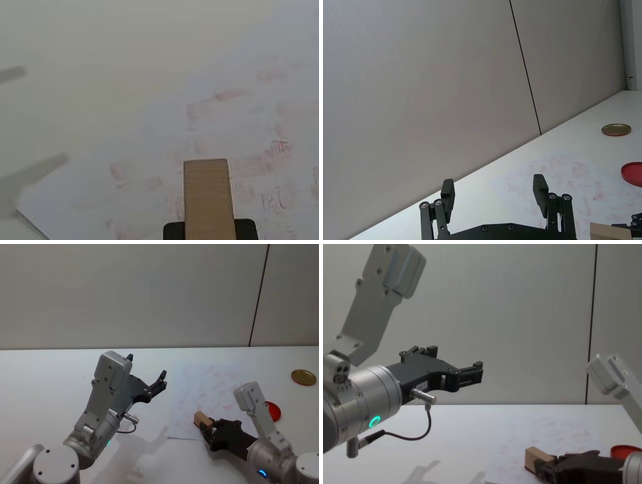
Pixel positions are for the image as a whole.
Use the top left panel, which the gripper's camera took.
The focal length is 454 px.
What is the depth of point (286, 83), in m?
0.27
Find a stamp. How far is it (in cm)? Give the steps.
Position in the image: (207, 211)
Edges: (185, 230), (234, 228)
Size in pixels = sqrt((234 - 185)^2 + (230 - 228)^2) = 49 px
Actual size ≈ 1.8 cm
Depth = focal length * actual size / size in pixels = 454 * 1.8 / 49 = 16.7 cm
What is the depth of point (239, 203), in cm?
20.7
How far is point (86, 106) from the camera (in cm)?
25.6
